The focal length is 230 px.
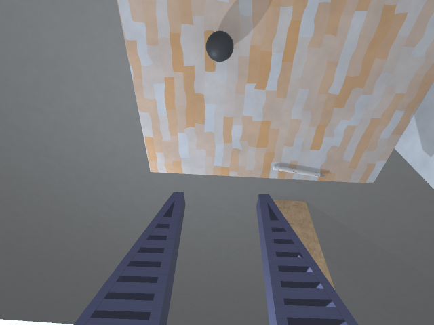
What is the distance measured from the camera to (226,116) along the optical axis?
17.97 inches

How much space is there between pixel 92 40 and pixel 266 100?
1.186 metres

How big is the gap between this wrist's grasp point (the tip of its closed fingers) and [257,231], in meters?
2.125

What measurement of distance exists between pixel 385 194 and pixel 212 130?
183.5 cm

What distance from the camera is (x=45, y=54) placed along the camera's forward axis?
126.4 centimetres

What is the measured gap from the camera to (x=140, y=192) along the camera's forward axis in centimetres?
188.3

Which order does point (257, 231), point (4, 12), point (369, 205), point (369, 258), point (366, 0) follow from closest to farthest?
point (366, 0) < point (4, 12) < point (369, 205) < point (257, 231) < point (369, 258)

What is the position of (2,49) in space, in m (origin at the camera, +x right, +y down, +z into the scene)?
(-1.153, -0.610, 1.258)

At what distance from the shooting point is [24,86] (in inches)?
54.48

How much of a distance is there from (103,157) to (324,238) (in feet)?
6.495

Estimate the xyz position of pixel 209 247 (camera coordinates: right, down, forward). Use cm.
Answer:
(-7.7, 83.0, 230.2)

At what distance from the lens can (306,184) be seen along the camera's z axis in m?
1.738

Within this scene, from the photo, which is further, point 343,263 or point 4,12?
point 343,263

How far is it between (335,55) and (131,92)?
4.034ft

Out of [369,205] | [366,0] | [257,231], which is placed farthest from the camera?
[257,231]

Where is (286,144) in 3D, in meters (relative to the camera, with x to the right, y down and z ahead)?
(0.145, -0.037, 0.488)

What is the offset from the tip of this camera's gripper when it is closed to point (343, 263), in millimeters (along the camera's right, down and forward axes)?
(1273, 1004, 2248)

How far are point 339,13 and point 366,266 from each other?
272.4 cm

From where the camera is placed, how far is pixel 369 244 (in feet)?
7.046

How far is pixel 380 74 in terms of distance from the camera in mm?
394

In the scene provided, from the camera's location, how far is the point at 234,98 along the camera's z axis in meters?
0.433

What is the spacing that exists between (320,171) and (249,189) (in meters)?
1.289

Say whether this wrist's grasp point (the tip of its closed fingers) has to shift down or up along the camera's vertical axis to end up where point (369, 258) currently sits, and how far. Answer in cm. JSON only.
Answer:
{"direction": "down", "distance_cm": 91.6}

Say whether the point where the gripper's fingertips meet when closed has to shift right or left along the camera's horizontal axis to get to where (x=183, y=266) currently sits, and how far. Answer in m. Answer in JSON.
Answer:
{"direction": "left", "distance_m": 0.370}

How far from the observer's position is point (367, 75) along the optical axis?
0.396 meters
